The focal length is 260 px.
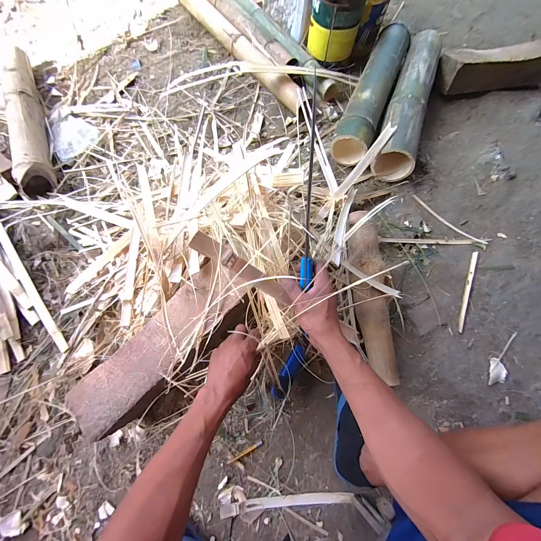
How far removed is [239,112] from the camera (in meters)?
0.925

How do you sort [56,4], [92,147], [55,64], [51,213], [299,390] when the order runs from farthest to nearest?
[56,4], [55,64], [92,147], [51,213], [299,390]

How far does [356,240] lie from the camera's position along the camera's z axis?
0.659 m

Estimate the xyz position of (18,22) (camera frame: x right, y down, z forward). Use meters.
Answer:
(-1.104, -1.085, 1.120)

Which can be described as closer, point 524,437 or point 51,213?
point 524,437

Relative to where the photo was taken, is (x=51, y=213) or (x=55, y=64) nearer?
(x=51, y=213)

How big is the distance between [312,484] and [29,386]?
27.25 inches

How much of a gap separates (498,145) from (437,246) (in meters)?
0.479

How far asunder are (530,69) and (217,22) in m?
1.186

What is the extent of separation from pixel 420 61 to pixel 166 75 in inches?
35.33

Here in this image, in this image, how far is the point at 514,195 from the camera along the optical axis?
0.871 metres

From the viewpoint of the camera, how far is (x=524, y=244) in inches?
30.72

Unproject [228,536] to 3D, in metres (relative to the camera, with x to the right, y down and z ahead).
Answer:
(-0.089, 0.563, 0.543)

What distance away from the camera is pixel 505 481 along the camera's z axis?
0.299m

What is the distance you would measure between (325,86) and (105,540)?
1171 millimetres

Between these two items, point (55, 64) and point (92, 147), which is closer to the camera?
point (92, 147)

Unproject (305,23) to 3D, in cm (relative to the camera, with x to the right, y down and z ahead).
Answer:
(12.8, -90.0, 93.2)

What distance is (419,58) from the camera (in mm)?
878

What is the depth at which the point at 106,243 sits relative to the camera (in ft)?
2.140

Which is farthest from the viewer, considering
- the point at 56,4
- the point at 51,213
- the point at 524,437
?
the point at 56,4

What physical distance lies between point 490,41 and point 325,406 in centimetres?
169.4

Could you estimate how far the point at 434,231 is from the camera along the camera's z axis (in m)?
0.783

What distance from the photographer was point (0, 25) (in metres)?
1.113
